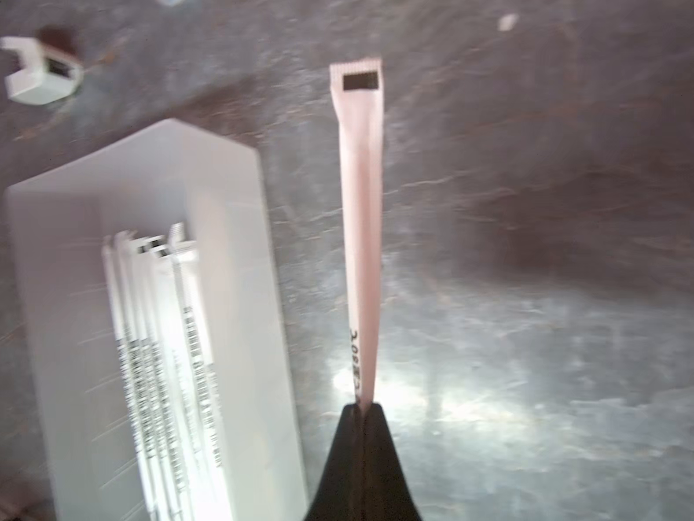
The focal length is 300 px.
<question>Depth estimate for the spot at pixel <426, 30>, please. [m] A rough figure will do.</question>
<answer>0.15 m</answer>
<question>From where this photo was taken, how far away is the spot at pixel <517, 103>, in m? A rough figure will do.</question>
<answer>0.14 m</answer>
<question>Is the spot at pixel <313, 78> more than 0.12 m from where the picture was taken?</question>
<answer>Yes</answer>
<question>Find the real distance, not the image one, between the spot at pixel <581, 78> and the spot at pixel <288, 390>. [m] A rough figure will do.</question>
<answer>0.23 m</answer>
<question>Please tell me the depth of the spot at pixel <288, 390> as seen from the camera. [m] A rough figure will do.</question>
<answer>0.21 m</answer>
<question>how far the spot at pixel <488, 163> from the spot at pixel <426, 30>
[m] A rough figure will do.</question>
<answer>0.07 m</answer>
